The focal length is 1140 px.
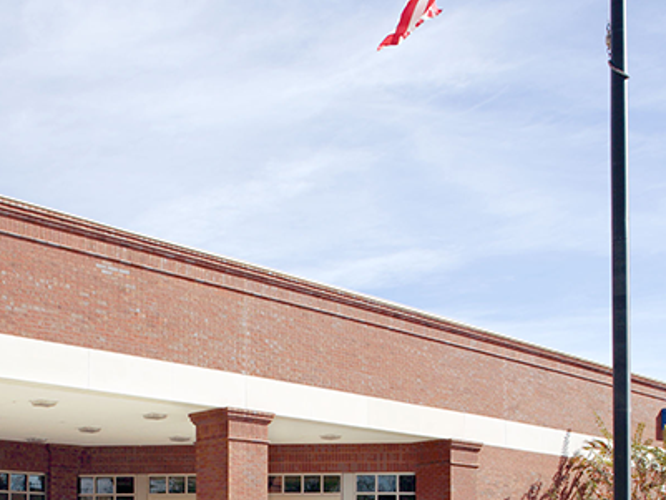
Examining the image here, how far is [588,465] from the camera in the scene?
30372 millimetres

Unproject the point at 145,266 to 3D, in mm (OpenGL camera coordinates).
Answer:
(-3257, -290, -19505)

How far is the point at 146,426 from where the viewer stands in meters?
22.7

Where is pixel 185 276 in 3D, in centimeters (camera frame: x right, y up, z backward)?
(-265, -48, -2021)

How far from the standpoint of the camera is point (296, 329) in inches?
884

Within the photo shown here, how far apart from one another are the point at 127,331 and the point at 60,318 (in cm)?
140

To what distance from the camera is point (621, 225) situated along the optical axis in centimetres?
1223

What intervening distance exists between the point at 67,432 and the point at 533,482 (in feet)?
39.0

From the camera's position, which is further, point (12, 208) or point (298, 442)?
point (298, 442)

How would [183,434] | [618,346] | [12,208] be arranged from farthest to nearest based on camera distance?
[183,434]
[12,208]
[618,346]

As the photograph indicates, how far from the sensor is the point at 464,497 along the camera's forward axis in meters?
25.8

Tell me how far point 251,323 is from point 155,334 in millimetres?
2489

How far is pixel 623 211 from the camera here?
1224 cm

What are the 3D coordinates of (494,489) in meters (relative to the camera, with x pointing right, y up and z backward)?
(3.76, -5.62, -27.01)

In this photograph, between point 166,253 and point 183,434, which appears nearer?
point 166,253

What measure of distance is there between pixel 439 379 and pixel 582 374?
7.32 metres

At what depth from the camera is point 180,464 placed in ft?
85.1

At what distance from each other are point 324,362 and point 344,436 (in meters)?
2.63

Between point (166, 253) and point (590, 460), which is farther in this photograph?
point (590, 460)

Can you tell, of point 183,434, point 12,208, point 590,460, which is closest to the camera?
point 12,208

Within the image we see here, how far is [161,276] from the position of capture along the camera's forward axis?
1981cm

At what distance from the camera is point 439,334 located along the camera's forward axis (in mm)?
26168

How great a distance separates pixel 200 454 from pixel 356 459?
5.87 meters
